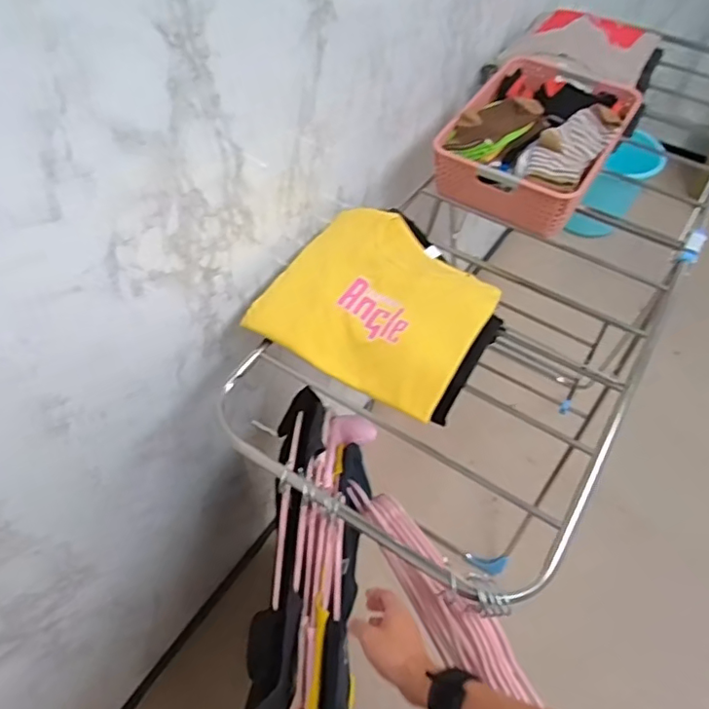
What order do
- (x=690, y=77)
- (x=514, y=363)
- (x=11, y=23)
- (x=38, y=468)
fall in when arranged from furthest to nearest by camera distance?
(x=690, y=77), (x=514, y=363), (x=38, y=468), (x=11, y=23)

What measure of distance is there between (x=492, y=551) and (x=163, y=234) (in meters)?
1.167

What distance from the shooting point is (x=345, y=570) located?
0.750 meters

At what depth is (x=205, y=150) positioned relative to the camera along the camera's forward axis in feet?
2.127

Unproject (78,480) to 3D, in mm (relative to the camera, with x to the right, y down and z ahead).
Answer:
(-350, 160, 727)

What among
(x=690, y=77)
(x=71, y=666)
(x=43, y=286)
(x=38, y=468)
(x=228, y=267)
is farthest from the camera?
(x=690, y=77)

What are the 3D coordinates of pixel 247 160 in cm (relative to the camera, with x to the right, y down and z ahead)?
(-13.4, -24.3, 71.9)

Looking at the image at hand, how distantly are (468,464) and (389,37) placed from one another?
1.089 meters

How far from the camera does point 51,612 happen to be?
31.68 inches

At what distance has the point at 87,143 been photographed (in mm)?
521

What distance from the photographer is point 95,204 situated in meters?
0.557

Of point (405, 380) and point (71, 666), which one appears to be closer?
point (405, 380)

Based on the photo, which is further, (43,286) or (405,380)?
(405,380)

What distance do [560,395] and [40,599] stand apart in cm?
96.6

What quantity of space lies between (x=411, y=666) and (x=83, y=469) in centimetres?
46.4

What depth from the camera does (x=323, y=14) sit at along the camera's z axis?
0.715 m

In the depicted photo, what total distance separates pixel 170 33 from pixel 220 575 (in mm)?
1131

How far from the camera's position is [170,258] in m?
0.685

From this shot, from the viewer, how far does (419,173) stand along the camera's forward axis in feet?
3.818

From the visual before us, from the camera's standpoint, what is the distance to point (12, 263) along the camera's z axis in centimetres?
50.9

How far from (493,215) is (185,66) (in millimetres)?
572

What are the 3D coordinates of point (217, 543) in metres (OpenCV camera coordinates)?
(-0.294, 0.407, 1.233)

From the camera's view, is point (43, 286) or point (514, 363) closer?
point (43, 286)
